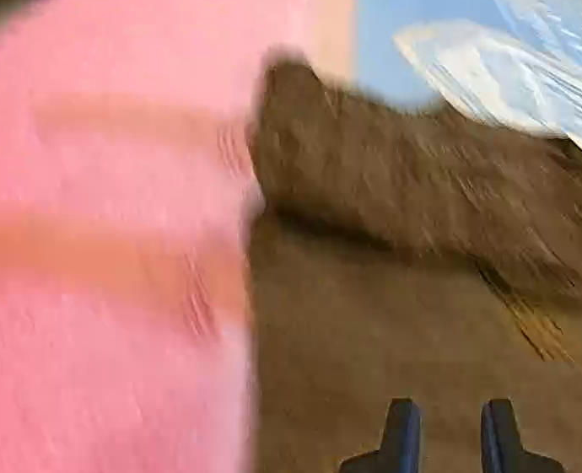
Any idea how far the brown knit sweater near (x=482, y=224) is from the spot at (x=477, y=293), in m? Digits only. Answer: 0.057
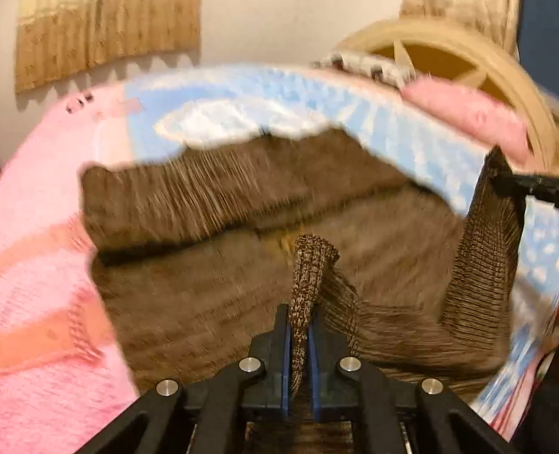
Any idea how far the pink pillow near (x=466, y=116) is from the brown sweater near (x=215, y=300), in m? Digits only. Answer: 1.027
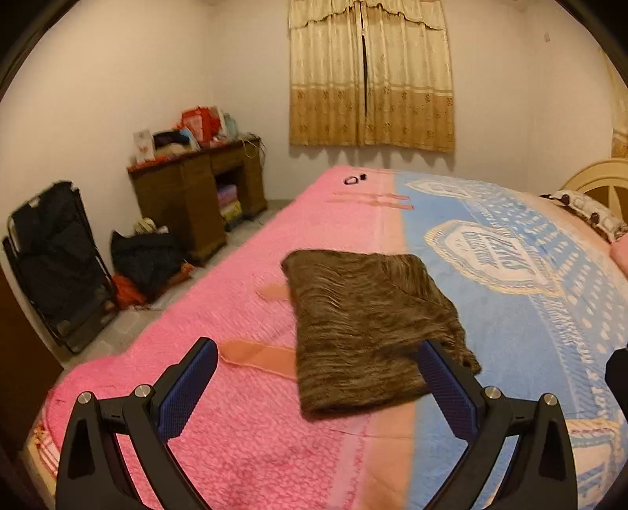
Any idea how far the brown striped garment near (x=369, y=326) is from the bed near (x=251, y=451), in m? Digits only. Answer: 0.182
